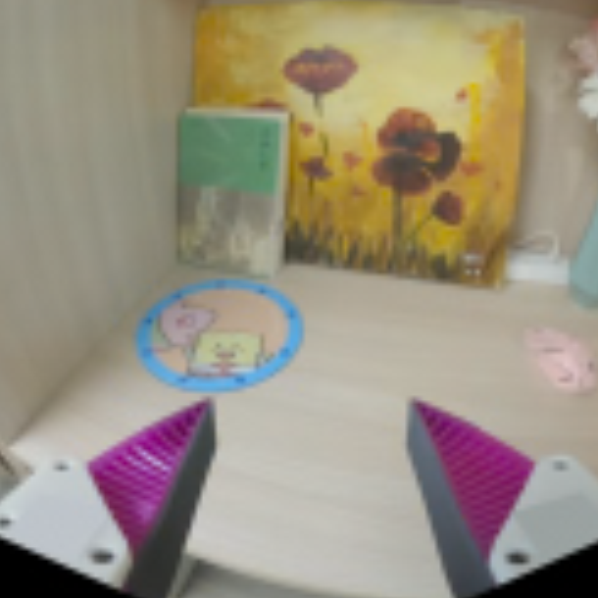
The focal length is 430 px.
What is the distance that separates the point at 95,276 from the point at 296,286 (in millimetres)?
283

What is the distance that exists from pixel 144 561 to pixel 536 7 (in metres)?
0.70

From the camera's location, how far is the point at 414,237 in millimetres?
596

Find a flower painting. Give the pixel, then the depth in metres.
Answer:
[365,124], 0.553 metres

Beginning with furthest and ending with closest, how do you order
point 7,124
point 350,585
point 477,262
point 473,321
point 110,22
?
point 477,262 > point 473,321 > point 110,22 > point 7,124 > point 350,585

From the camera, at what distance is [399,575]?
28.6 centimetres

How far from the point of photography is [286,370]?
1.612ft

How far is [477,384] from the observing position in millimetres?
456

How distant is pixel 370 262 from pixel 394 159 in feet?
0.52

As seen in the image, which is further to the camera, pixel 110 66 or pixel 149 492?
pixel 110 66

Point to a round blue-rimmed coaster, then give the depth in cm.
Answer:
(227, 330), 54.9 cm

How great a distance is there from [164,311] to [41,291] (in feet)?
0.64

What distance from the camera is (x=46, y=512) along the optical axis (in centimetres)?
7.7

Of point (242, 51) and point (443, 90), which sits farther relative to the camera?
point (242, 51)

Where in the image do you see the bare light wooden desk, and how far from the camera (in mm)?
[345,404], 448 mm

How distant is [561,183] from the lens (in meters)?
0.58

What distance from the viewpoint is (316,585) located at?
0.935 feet

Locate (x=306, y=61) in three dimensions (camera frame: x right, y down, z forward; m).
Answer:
(0.010, -0.334, 0.541)

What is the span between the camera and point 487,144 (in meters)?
0.51

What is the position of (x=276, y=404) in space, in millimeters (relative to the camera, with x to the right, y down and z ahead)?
(-23, 113, 450)
